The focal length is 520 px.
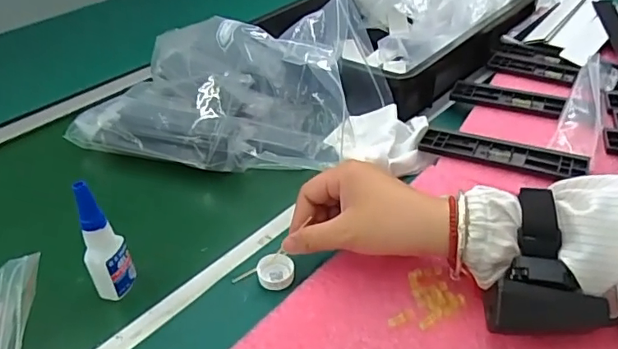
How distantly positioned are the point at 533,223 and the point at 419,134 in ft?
0.745

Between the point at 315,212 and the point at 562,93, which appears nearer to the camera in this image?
the point at 315,212

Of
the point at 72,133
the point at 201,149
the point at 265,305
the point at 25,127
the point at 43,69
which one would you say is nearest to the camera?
the point at 265,305

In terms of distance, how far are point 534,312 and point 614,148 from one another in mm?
274

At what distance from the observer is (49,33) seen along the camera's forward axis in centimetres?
104.8

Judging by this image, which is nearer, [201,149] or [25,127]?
[201,149]

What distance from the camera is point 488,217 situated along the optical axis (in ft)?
1.190

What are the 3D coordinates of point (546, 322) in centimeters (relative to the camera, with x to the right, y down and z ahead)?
(15.3, 9.5, 33.5)

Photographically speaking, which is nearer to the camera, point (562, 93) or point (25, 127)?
point (562, 93)

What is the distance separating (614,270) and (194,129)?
0.417 m

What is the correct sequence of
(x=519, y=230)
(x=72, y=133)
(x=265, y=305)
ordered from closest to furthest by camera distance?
(x=519, y=230) < (x=265, y=305) < (x=72, y=133)

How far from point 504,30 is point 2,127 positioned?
0.709m

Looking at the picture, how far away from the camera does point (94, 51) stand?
1103 millimetres

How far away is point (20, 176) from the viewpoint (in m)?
0.639

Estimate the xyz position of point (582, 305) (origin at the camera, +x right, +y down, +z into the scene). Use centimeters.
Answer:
(17.6, 8.4, 33.4)

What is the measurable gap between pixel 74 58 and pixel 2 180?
0.532 meters

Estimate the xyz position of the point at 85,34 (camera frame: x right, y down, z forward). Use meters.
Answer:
(-0.466, -0.290, 1.082)

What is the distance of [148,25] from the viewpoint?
1.117 m

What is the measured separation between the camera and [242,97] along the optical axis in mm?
638

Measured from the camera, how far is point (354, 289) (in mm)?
402

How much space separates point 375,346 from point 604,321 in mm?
148

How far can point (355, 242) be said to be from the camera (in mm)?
388

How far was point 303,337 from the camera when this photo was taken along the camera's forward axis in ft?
1.206
